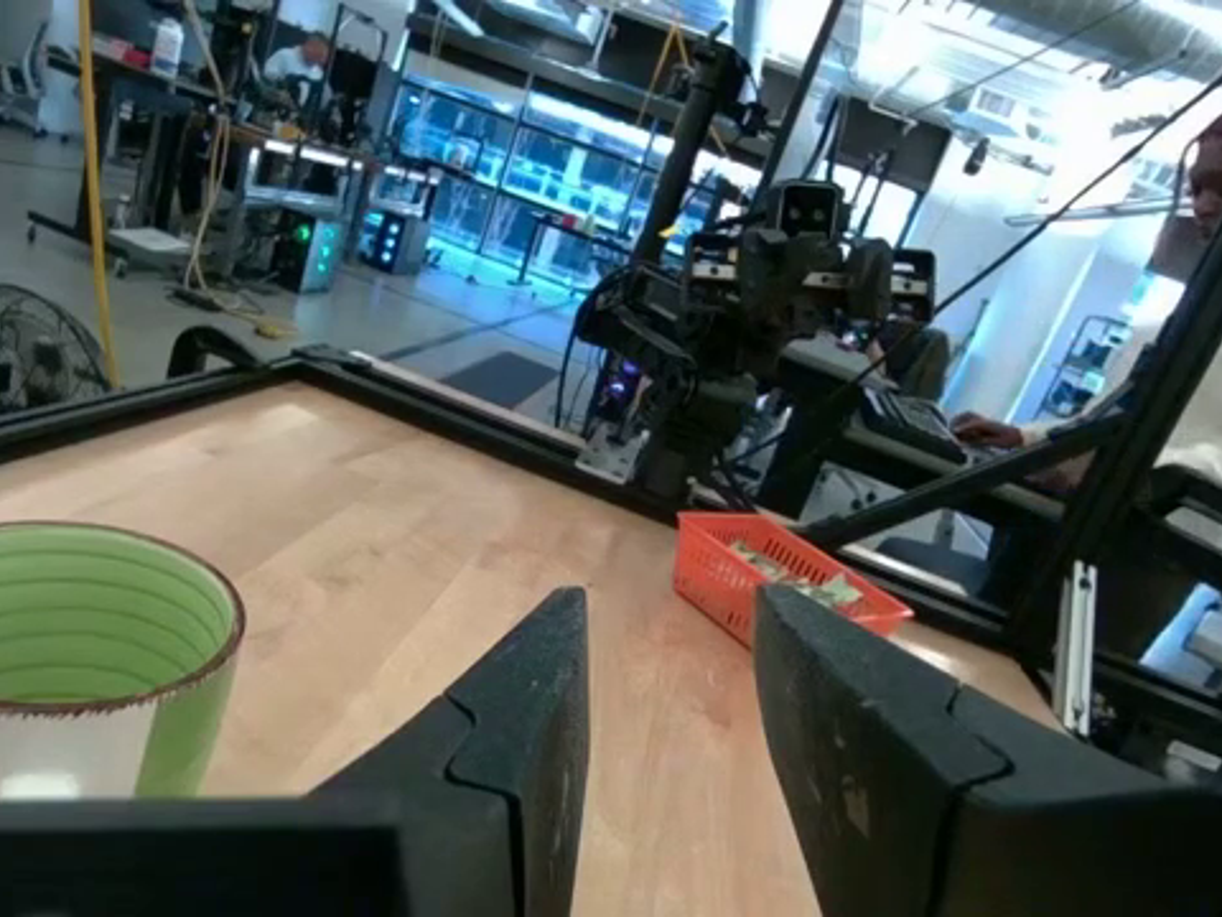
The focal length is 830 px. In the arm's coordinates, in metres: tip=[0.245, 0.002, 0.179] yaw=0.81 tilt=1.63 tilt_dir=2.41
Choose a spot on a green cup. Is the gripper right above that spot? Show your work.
Green cup: at (42, 635)
Spot straight below the gripper: below the image
Error right in the image ≈ -0.140 m
Error up in the image ≈ 0.115 m
Image right, in the arm's axes = (cos(yaw), sin(yaw)) = (cos(0.81), sin(0.81)) = (0.689, 0.724)
Image up, in the arm's axes = (-sin(yaw), cos(yaw)) = (-0.724, 0.689)
Move = error right · image right + error up · image up = -0.140 · (0.689, 0.724) + 0.115 · (-0.724, 0.689) = (-0.180, -0.022) m
Goal = tip + move = (0.245, 0.002) + (-0.180, -0.022) = (0.065, -0.020) m
Length of the move = √((-0.180)² + (-0.022)²) = 0.181 m
Lined up (within 0.02 m)? 0.181 ≥ 0.02, so no
